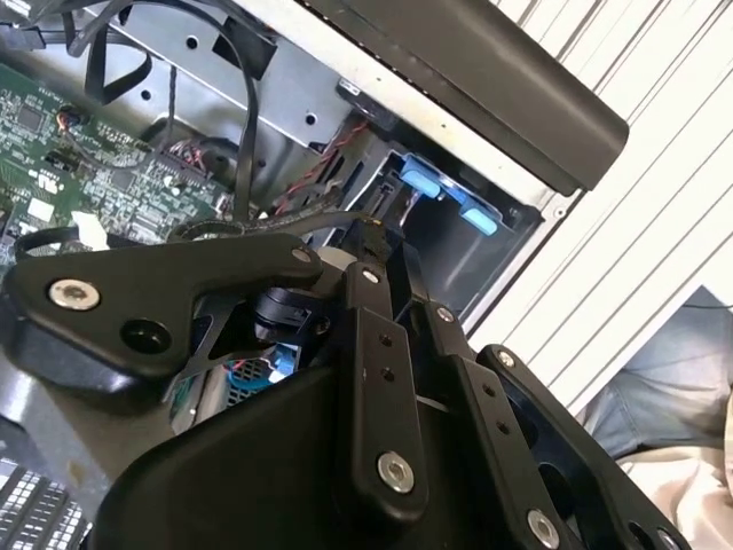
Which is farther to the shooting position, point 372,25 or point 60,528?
point 60,528

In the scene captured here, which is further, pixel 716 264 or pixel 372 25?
pixel 716 264

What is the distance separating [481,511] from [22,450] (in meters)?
0.072

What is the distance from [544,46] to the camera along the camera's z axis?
0.312m

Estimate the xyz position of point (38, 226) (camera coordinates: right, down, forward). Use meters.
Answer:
(-0.217, -0.032, 0.298)

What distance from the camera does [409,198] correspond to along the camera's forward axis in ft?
0.628

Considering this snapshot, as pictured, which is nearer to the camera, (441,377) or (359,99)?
(441,377)

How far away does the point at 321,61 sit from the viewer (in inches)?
5.78

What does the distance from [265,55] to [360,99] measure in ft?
0.193

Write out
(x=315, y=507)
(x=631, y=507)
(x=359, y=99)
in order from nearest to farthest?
(x=315, y=507), (x=631, y=507), (x=359, y=99)

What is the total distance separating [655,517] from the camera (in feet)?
0.276

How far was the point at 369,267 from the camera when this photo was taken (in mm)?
125

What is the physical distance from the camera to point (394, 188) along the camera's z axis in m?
0.187

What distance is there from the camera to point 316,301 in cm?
11.2

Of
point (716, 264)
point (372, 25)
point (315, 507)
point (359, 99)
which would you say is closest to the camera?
point (315, 507)

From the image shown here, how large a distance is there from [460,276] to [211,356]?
0.156 meters

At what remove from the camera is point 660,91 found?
334 millimetres

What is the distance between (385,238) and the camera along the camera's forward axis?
15.5 centimetres

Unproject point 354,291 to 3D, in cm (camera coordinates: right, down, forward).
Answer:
(-0.3, 0.4, 11.1)

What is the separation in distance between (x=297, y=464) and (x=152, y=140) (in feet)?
0.929

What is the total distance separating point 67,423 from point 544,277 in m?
0.386

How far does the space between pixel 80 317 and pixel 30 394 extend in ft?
0.040

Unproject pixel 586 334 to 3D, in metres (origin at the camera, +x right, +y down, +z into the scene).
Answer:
(0.209, 0.057, 0.426)
